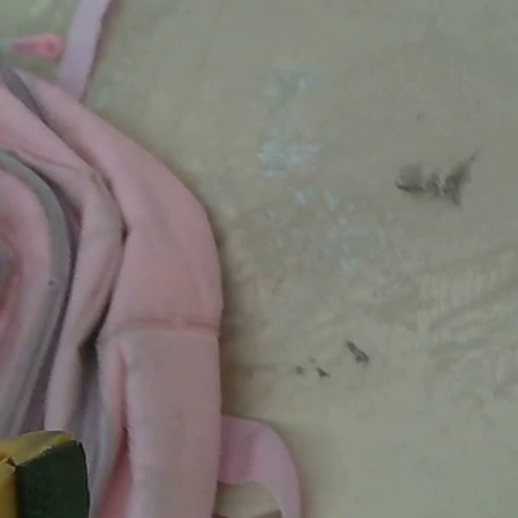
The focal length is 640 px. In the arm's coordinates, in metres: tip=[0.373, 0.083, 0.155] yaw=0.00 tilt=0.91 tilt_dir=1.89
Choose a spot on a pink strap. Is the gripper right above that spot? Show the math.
Pink strap: pixel (256, 458)
Going straight down, the gripper lands at: (502, 476)
Error right in the picture ~ -0.094 m
Error up in the picture ~ 0.006 m
Picture right, in the arm's axes = (cos(yaw), sin(yaw)) = (cos(0.00), sin(0.00)) = (1.000, 0.000)
Picture up, in the arm's axes = (-sin(yaw), cos(yaw)) = (0.000, 1.000)
Move = error right * picture right + error up * picture up = -0.094 * (1.000, 0.000) + 0.006 * (0.000, 1.000) = (-0.094, 0.006) m
Goal = tip + move = (0.373, 0.083) + (-0.094, 0.006) = (0.279, 0.089) m
Length of the move = sqrt((-0.094)**2 + 0.006**2) = 0.094 m
Lined up (within 0.02 m)? 0.094 >= 0.02, so no
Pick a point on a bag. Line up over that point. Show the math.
Bag: pixel (23, 267)
Going straight down, the gripper lands at: (502, 476)
Error right in the picture ~ -0.173 m
Error up in the picture ~ 0.077 m
Picture right, in the arm's axes = (cos(yaw), sin(yaw)) = (cos(0.00), sin(0.00)) = (1.000, 0.000)
Picture up, in the arm's axes = (-sin(yaw), cos(yaw)) = (0.000, 1.000)
Move = error right * picture right + error up * picture up = -0.173 * (1.000, 0.000) + 0.077 * (0.000, 1.000) = (-0.173, 0.077) m
Goal = tip + move = (0.373, 0.083) + (-0.173, 0.077) = (0.200, 0.160) m
Length of the move = sqrt((-0.173)**2 + 0.077**2) = 0.189 m
Lined up before moving (within 0.02 m)? 0.189 >= 0.02, so no
